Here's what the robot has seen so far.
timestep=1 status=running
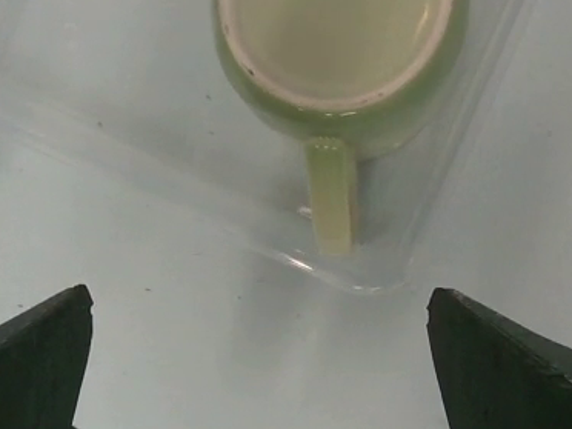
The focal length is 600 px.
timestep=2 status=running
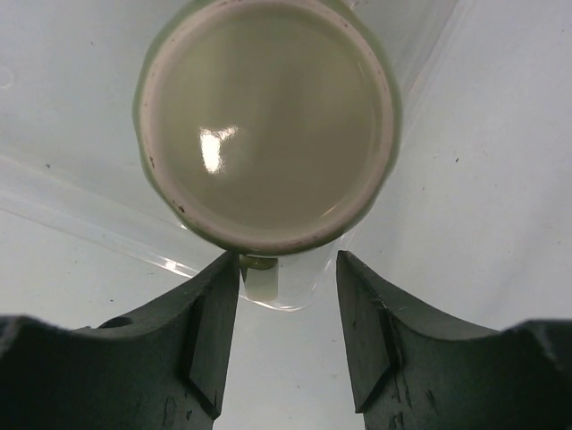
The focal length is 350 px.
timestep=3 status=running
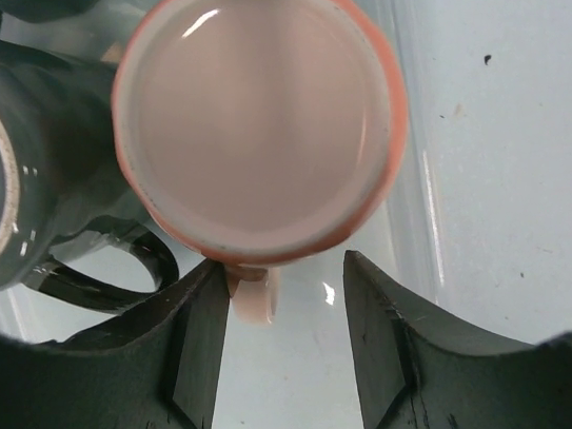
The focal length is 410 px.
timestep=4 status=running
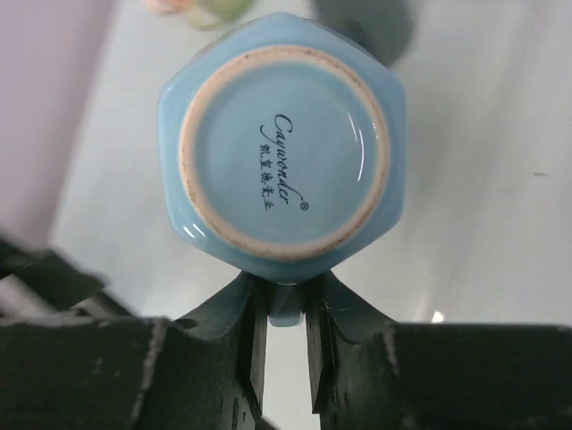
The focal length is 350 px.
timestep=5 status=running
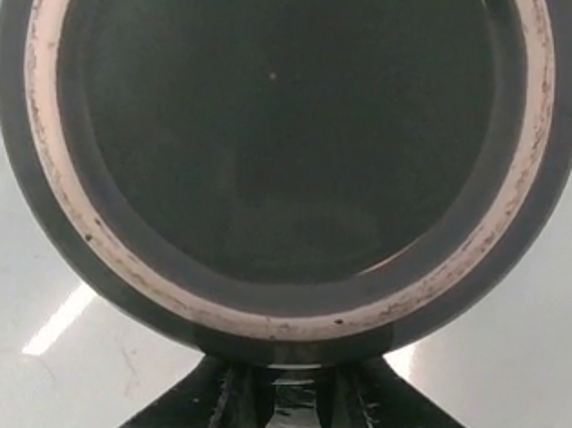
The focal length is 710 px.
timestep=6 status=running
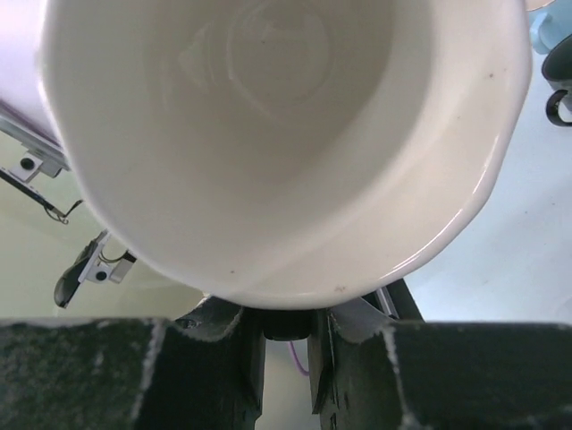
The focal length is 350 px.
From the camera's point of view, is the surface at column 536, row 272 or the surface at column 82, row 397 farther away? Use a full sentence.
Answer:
From the camera's viewpoint, the farther of the surface at column 82, row 397 and the surface at column 536, row 272 is the surface at column 536, row 272.
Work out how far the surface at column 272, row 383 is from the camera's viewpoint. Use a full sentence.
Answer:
The camera's distance to the surface at column 272, row 383 comes out to 67.1 cm.
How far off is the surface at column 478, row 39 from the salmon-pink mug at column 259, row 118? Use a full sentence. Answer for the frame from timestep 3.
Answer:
The actual distance between the salmon-pink mug at column 259, row 118 and the surface at column 478, row 39 is close to 12.8 cm.
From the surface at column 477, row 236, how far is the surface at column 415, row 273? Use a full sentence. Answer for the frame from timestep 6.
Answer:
Going straight from the surface at column 477, row 236 to the surface at column 415, row 273 covers 10.5 cm.
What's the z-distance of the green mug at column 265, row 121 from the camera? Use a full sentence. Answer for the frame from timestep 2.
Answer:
The depth at the green mug at column 265, row 121 is 10.2 cm.
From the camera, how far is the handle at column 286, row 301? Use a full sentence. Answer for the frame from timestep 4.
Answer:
The z-distance from the camera to the handle at column 286, row 301 is 11.3 cm.
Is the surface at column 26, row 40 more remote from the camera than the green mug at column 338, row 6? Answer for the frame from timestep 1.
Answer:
yes
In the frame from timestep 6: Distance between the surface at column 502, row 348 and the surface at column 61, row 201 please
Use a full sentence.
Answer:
A straight line from the surface at column 502, row 348 to the surface at column 61, row 201 would be 93.3 cm long.
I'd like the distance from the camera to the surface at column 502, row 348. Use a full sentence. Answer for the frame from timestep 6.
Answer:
The distance between the lens and the surface at column 502, row 348 is 3.3 cm.
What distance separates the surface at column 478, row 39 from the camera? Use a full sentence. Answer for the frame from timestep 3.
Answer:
The camera's distance to the surface at column 478, row 39 comes out to 17.9 cm.
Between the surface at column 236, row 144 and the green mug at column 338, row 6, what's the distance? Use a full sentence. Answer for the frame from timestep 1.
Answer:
The segment joining the surface at column 236, row 144 and the green mug at column 338, row 6 has a length of 10.7 cm.
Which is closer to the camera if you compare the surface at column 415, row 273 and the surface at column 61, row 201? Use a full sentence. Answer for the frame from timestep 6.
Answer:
Of the surface at column 61, row 201 and the surface at column 415, row 273, the one nearer the lens is the surface at column 415, row 273.
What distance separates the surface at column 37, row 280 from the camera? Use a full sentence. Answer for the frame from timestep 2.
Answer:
Seen from the camera, the surface at column 37, row 280 lies at a depth of 20.5 cm.
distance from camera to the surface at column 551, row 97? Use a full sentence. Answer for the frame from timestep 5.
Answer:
The distance from the camera to the surface at column 551, row 97 is 10.3 cm.
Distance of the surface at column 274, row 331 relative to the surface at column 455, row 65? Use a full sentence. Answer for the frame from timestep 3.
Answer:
Taking depth into account, the surface at column 455, row 65 and the surface at column 274, row 331 are 15.5 cm apart.
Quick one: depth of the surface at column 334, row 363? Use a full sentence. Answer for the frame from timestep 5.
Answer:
The surface at column 334, row 363 lies at roughly 11.2 cm from the camera.
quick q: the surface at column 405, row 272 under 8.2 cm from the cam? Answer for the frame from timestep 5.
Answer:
no
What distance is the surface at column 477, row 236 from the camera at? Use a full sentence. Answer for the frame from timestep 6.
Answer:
The depth of the surface at column 477, row 236 is 48.5 cm.
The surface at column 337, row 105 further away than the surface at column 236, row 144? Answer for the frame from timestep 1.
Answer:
no
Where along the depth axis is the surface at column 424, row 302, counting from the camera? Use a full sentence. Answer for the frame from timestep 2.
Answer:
The range from the camera to the surface at column 424, row 302 is 8.9 cm.
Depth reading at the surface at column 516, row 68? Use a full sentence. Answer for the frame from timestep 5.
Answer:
Judging by eye, the surface at column 516, row 68 is 10.3 cm from the camera.
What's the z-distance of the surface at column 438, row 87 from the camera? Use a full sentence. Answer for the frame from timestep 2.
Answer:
In camera coordinates, the surface at column 438, row 87 has a depth of 18.3 cm.
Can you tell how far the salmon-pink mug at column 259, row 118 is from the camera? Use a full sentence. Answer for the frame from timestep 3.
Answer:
Seen from the camera, the salmon-pink mug at column 259, row 118 lies at a depth of 10.7 cm.
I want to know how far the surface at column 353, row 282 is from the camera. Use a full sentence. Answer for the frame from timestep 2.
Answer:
The photo places the surface at column 353, row 282 at a depth of 11.1 cm.
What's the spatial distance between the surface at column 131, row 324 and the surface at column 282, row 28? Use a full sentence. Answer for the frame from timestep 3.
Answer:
The 3D distance between the surface at column 131, row 324 and the surface at column 282, row 28 comes to 7.8 cm.
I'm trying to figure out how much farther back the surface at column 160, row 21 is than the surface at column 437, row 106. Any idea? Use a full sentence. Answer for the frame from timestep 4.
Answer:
Seen from the camera, the surface at column 160, row 21 lies further off than the surface at column 437, row 106 by about 20.9 cm.
